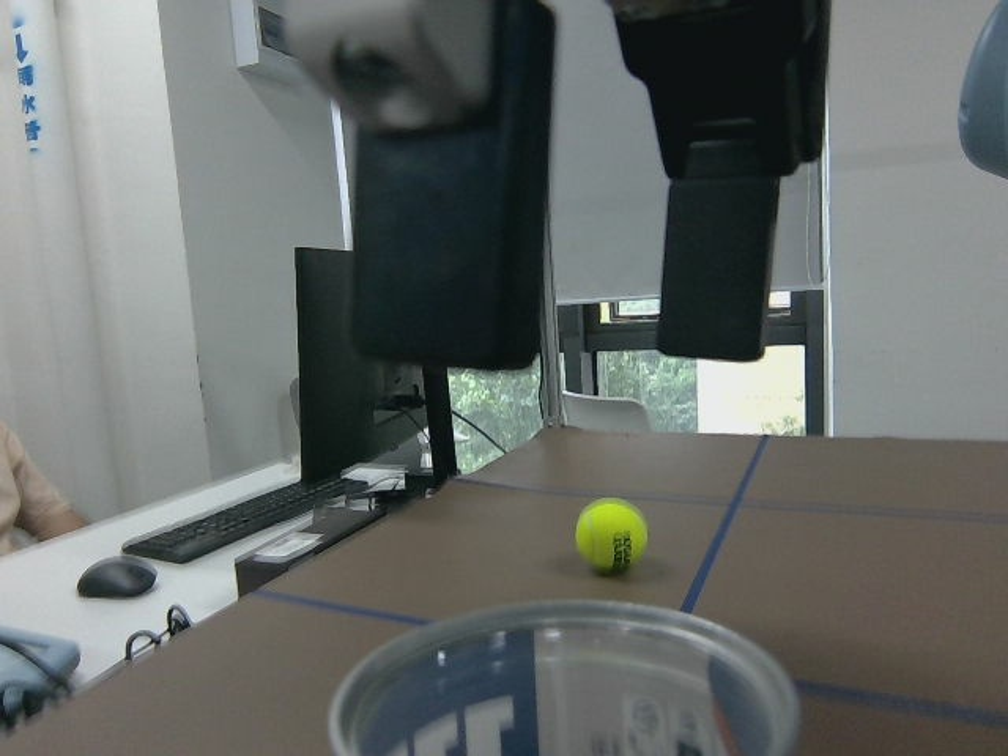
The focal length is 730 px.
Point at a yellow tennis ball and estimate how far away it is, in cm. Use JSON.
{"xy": [610, 534], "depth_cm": 69.1}
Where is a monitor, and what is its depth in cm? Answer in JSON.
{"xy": [355, 413], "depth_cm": 107.2}
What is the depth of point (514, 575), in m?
0.722
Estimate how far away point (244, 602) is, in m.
0.696
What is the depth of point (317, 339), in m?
0.970
